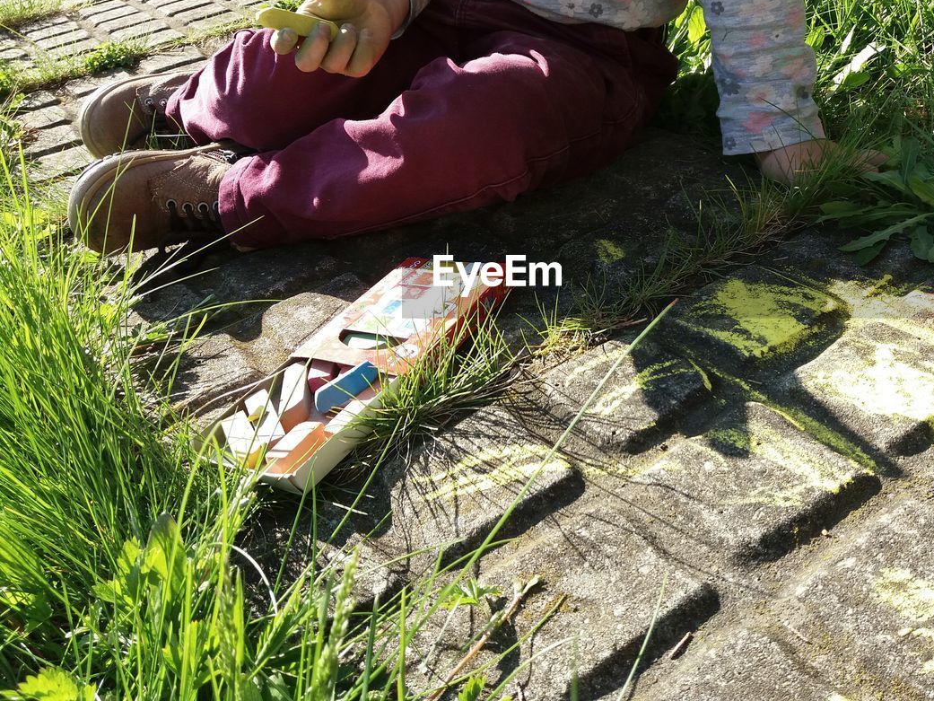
1. How far should the jaws open to grab the brown leather boot at (150, 199)? Use mm.
64 millimeters
2. quick check: the maroon sweatpants or the stone paving slab at (745, 491) closer to cam?
the stone paving slab
